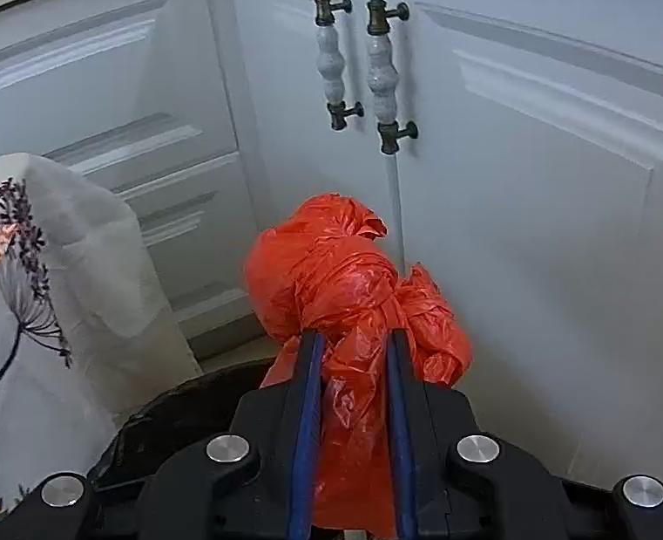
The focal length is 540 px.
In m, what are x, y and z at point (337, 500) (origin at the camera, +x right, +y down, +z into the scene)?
(0.001, 0.053, 0.117)

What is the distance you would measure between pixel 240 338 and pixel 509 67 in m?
0.81

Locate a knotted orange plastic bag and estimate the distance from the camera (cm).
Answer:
[344,286], 12.8 cm

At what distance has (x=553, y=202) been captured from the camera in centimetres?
28.8

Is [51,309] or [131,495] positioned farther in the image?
[51,309]

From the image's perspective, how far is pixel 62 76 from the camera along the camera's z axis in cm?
62.3

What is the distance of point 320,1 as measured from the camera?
380 millimetres

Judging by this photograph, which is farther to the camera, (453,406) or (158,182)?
(158,182)

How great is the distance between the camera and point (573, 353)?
0.32m

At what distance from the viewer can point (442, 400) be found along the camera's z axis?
0.09 meters

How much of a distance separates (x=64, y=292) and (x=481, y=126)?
14.23 inches

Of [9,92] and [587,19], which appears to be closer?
[587,19]

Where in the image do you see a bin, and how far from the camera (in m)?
[179,409], 0.400 m

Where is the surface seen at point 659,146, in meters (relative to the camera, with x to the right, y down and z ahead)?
(0.148, -0.052, 0.206)

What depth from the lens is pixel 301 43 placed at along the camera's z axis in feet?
1.69

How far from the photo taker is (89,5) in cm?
58.9

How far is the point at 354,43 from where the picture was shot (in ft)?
1.33

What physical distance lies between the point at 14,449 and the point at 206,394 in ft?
0.56

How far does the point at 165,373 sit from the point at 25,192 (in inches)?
10.61
